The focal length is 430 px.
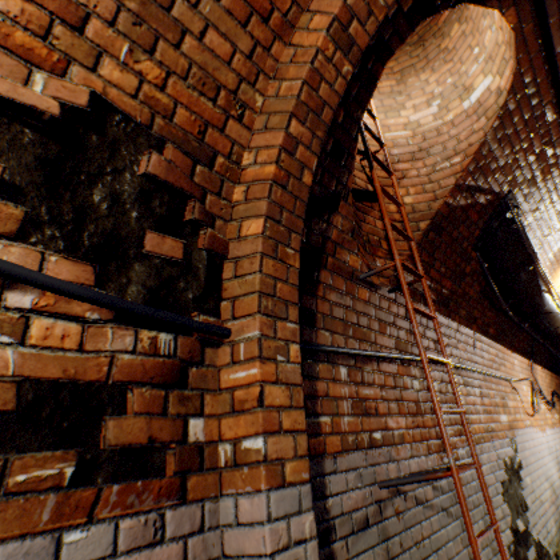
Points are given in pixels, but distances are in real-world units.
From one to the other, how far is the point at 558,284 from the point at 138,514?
803 cm

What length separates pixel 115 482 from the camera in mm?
1353

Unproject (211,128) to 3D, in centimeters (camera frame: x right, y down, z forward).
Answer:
(-29, -67, 189)

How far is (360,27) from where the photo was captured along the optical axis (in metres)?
2.00

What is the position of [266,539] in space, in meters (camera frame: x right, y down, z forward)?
(-0.03, 0.84, 1.44)

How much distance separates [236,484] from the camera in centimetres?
158

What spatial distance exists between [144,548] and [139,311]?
706 millimetres

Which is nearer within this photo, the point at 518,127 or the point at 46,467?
the point at 46,467

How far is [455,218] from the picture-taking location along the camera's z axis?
385 cm

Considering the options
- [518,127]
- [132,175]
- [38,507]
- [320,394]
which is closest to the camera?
[38,507]

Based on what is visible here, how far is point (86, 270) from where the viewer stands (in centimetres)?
143

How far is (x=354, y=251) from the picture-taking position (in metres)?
2.80

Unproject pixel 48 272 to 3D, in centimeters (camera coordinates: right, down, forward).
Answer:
(-66, -3, 135)

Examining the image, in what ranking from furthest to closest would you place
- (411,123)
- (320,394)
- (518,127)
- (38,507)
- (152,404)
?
(411,123), (518,127), (320,394), (152,404), (38,507)

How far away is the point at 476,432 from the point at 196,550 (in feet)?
11.5

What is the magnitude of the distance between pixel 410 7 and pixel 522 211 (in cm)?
320

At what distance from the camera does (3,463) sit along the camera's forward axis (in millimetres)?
1148

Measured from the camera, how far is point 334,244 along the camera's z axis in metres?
2.63

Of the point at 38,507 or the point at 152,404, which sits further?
the point at 152,404

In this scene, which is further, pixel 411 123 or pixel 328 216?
pixel 411 123

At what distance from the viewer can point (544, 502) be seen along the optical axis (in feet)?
17.6

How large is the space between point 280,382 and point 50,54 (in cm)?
137

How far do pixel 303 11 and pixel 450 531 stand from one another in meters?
3.39
